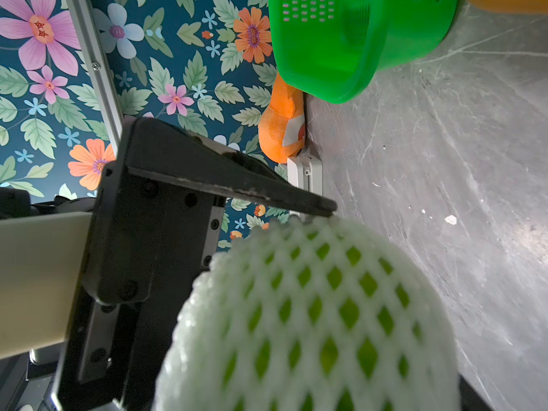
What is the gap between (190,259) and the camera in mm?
132

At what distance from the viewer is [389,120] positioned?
0.301 metres

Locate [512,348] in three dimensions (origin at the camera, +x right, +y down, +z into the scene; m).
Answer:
(0.190, 0.107, 0.193)

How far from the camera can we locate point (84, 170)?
670 mm

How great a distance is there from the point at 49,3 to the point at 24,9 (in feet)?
0.133

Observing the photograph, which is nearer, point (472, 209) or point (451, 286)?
point (472, 209)

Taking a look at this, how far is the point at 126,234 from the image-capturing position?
112 mm

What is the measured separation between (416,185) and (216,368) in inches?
10.58

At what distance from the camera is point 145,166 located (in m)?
0.106

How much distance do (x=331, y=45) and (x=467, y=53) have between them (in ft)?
0.682

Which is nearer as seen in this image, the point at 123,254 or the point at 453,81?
the point at 123,254

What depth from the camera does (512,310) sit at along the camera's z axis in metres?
0.189

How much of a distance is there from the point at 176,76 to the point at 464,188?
24.26 inches

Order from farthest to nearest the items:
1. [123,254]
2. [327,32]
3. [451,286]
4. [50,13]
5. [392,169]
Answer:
1. [50,13]
2. [327,32]
3. [392,169]
4. [451,286]
5. [123,254]

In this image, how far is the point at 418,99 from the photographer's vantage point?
0.823 ft

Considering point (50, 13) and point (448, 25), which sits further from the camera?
point (50, 13)

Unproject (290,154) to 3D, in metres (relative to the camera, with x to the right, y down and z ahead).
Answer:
(0.039, -0.100, 0.567)

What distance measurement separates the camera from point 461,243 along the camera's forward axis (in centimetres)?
22.6

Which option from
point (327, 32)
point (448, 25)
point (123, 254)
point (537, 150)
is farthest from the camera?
point (327, 32)

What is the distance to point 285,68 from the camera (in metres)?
0.357

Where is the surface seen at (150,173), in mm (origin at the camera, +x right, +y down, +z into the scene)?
(-45, -11, 106)

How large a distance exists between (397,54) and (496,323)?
223 mm

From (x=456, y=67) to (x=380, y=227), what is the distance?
7.79 inches
